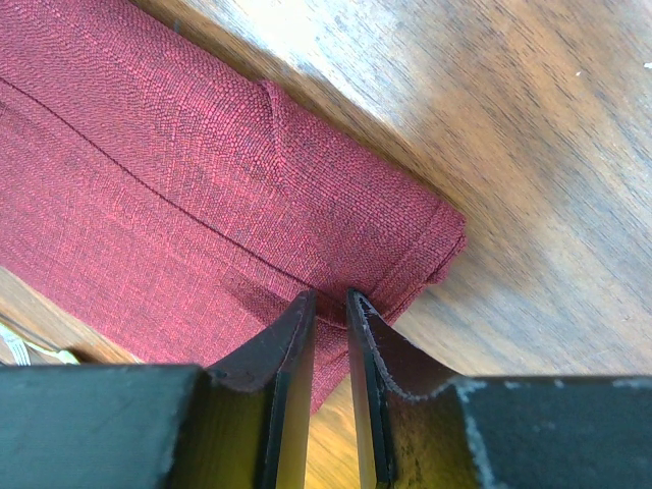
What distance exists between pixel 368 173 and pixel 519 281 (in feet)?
0.199

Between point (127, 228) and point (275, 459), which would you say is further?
point (127, 228)

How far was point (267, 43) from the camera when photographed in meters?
0.120

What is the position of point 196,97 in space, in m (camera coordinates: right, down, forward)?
(-0.043, -0.048, 0.125)

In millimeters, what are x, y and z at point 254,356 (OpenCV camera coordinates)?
(-17, 22, 85)

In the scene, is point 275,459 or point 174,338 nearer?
point 275,459

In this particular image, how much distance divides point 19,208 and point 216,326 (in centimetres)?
11.1

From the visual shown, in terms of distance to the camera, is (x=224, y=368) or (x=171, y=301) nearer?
(x=224, y=368)

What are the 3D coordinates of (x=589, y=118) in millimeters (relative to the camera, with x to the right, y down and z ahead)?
(65, -34, 101)

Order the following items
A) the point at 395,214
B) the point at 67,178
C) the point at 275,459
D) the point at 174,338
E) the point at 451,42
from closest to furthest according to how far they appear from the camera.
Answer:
the point at 275,459
the point at 451,42
the point at 395,214
the point at 67,178
the point at 174,338

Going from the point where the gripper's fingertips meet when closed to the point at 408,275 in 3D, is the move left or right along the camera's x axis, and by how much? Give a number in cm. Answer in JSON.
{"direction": "right", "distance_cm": 2.5}

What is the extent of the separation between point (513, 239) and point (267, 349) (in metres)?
0.083

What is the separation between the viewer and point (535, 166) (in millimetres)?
111

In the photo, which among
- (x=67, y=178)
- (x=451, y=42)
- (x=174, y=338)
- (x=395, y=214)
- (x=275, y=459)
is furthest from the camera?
(x=174, y=338)

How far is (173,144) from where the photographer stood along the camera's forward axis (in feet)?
0.459

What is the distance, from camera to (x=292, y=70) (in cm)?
12.2

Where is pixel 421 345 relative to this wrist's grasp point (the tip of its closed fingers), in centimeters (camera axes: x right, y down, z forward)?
(3.6, 2.0, 0.9)

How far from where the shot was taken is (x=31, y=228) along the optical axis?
0.195m

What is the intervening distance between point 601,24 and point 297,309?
10.5 cm

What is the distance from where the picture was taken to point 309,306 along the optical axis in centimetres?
12.7

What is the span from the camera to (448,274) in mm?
138

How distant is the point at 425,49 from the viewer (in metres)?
0.106

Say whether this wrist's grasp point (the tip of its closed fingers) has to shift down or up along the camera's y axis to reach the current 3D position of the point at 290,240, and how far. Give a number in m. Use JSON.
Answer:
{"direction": "up", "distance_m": 0.021}

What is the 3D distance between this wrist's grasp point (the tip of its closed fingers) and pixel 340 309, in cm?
0.6

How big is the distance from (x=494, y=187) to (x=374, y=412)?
88mm

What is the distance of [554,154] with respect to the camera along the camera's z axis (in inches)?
4.24

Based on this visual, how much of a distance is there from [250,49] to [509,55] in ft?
0.246
